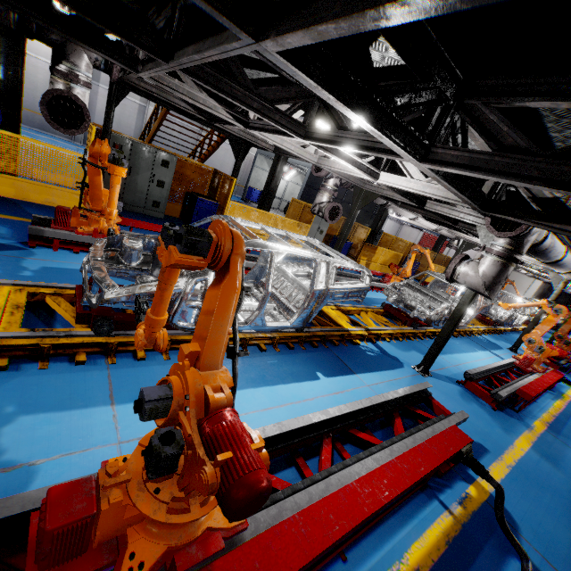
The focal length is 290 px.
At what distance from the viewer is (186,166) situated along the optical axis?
10641 millimetres

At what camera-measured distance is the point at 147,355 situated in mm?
3859

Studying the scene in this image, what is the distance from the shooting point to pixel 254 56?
4223 millimetres

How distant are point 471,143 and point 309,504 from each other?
4.97 meters

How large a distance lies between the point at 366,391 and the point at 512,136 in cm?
412

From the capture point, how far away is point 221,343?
216 centimetres

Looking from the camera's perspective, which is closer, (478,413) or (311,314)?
(311,314)

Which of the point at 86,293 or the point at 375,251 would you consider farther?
the point at 375,251

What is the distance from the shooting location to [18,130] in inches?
283

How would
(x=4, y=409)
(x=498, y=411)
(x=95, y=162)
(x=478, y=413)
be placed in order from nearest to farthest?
(x=4, y=409) → (x=95, y=162) → (x=478, y=413) → (x=498, y=411)

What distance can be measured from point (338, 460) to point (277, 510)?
54.8 inches

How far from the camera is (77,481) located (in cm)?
166

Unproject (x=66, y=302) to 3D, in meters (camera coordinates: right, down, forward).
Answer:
(-3.03, 0.24, 3.96)

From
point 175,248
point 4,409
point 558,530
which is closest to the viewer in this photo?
point 175,248

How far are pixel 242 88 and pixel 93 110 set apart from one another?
2189cm

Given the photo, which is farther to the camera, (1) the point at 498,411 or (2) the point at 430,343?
(2) the point at 430,343

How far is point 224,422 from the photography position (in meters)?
1.81

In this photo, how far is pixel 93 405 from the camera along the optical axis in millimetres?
2930

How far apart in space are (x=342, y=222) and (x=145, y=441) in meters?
15.7

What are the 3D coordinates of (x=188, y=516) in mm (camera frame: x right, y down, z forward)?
(-574, 1369, 1694)

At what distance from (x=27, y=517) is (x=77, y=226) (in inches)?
211

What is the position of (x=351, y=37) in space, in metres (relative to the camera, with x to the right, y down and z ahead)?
(0.46, -1.73, 2.00)

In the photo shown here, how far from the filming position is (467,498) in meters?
3.66
